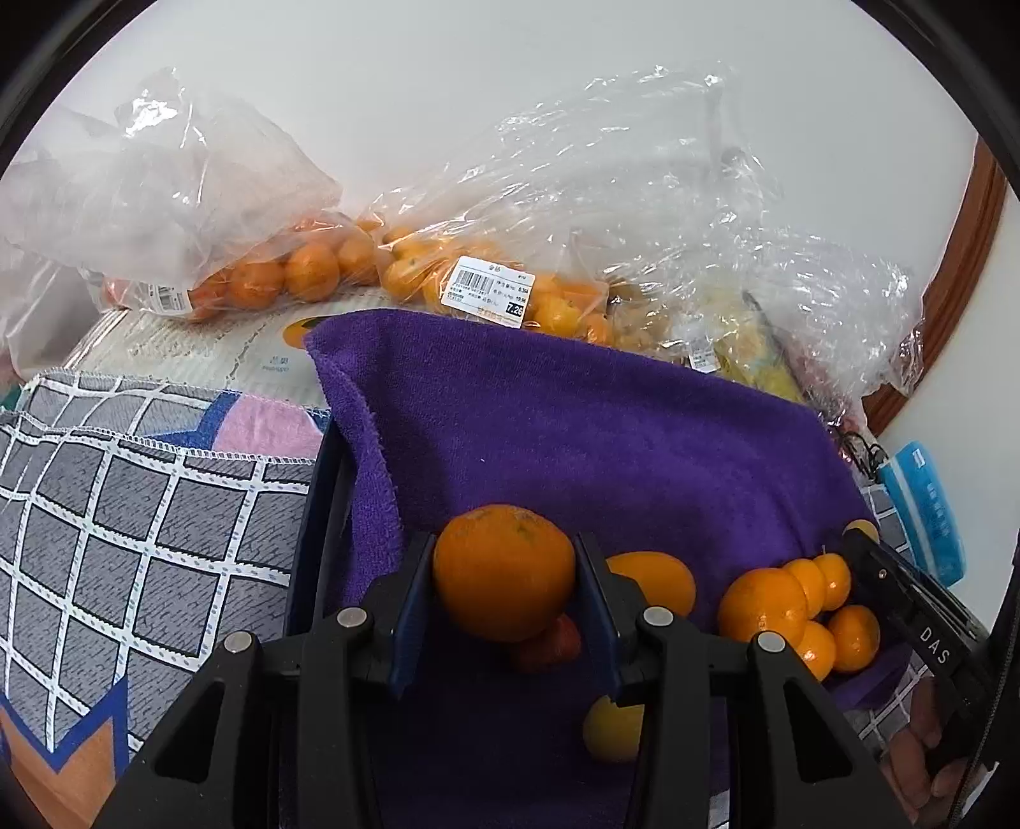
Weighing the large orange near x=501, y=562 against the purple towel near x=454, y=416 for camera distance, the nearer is the large orange.
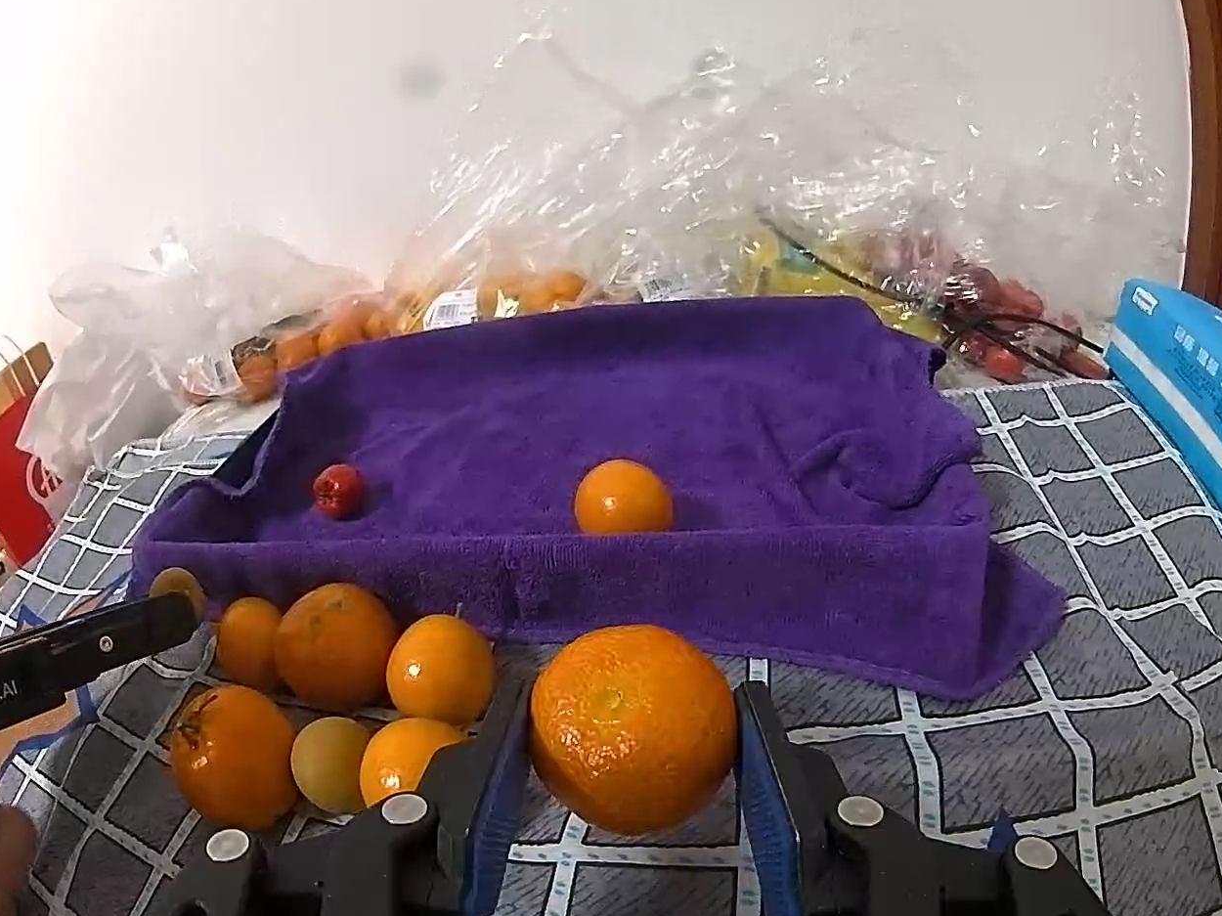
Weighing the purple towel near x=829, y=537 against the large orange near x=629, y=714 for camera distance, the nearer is the large orange.
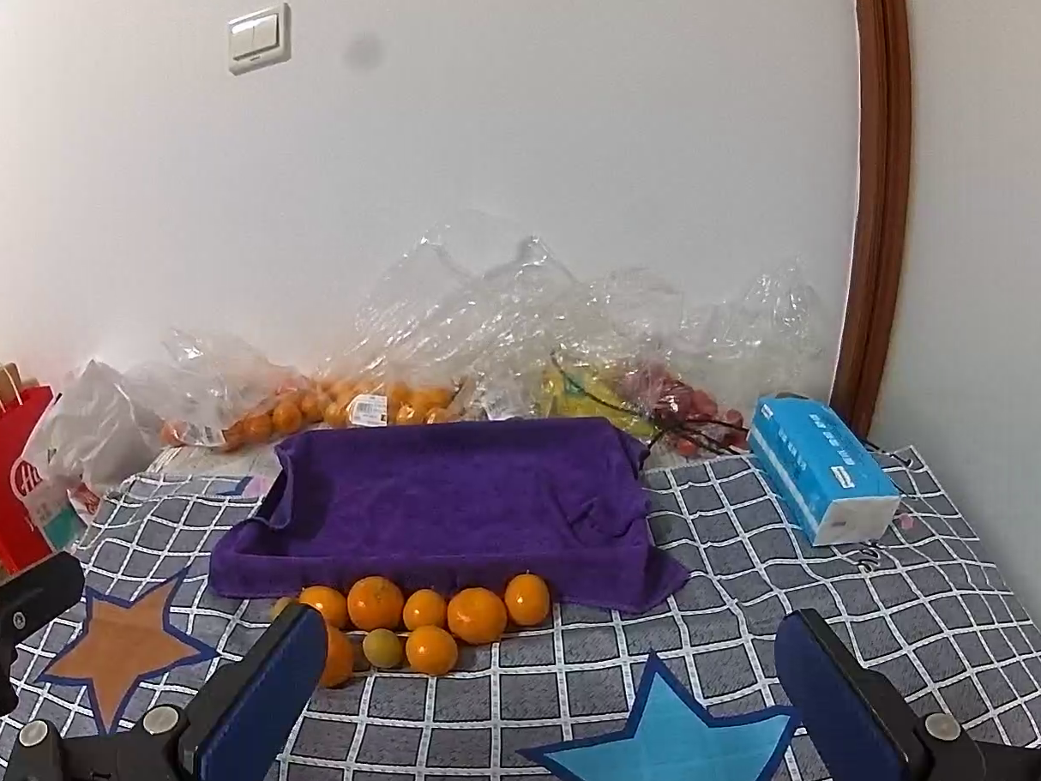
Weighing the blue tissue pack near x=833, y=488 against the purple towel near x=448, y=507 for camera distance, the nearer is the blue tissue pack.
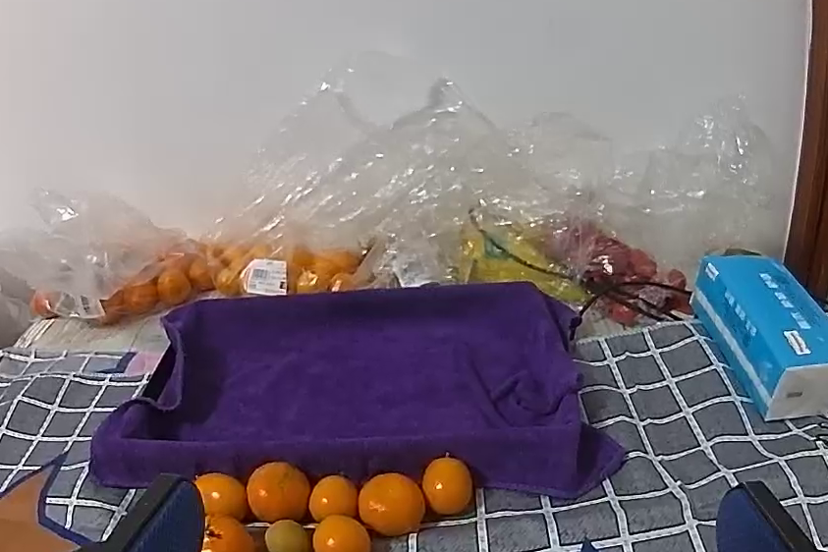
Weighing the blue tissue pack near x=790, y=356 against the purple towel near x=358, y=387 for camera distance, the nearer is the blue tissue pack.
